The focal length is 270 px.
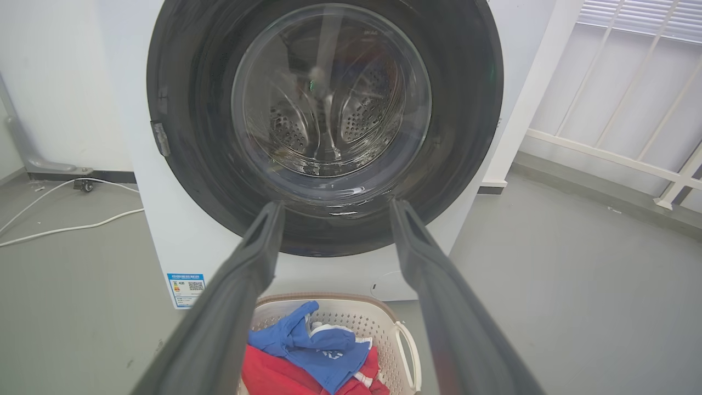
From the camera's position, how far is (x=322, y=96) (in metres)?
0.438

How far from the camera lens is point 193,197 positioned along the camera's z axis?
1.361 feet

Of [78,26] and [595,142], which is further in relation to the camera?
[595,142]

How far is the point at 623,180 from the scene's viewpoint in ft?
4.746

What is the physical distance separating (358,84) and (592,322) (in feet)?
3.049

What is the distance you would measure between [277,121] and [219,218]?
0.186 m

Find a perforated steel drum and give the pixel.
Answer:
(329, 127)

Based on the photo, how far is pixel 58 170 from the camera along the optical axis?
918 mm

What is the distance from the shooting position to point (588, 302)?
796mm

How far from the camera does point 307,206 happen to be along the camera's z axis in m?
0.481

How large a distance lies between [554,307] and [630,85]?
1.317 metres

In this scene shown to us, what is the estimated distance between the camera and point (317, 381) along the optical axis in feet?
1.343

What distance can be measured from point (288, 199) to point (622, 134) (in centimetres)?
185.1

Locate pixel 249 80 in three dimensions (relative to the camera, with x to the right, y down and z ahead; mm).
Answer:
(-144, -159, 389)

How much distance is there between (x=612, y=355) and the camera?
64.8 cm

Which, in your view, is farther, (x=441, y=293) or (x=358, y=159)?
(x=358, y=159)

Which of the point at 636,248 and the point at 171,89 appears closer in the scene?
the point at 171,89

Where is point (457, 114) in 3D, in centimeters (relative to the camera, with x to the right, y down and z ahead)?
(16.4, -11.3, 40.3)
